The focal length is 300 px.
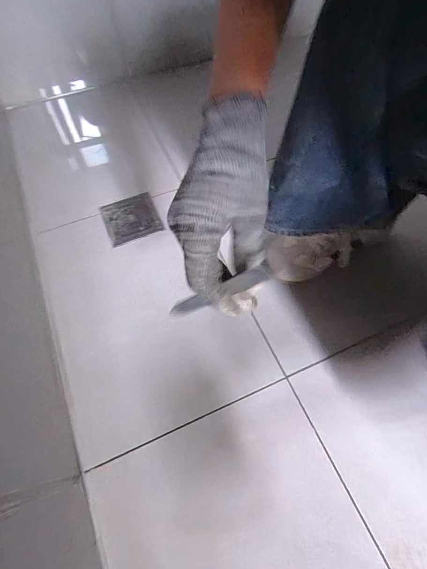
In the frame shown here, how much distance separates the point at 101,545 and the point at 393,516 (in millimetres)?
358

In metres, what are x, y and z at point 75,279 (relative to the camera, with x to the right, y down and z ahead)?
(-0.229, -0.009, 0.489)

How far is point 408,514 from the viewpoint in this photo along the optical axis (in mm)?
388

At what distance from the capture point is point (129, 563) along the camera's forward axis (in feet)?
1.194

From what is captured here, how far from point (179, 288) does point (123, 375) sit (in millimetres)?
160

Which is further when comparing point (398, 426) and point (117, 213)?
point (117, 213)

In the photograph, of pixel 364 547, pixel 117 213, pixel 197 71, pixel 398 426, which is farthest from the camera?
pixel 197 71

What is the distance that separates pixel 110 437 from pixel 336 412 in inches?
12.29

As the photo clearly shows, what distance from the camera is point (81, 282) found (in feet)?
1.604

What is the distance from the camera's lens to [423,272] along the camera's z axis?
0.563m

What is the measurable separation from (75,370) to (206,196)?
1.158ft

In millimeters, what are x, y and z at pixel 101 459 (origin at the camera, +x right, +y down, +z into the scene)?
(-149, 229, 395)

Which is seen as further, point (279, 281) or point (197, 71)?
point (197, 71)

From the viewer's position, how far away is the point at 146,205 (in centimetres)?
58.2

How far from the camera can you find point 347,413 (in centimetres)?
43.6

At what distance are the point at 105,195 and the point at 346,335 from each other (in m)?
0.908

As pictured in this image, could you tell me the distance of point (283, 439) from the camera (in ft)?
1.402

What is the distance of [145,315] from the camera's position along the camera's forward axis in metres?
0.485

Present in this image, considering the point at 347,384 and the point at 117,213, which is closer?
the point at 347,384

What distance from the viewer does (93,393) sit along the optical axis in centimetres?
42.4

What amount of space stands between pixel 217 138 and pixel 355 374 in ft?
1.295

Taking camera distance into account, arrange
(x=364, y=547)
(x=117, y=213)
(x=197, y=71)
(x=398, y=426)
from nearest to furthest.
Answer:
(x=364, y=547) < (x=398, y=426) < (x=117, y=213) < (x=197, y=71)

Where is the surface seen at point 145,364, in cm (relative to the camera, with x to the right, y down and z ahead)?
(-10.5, 12.0, 45.6)
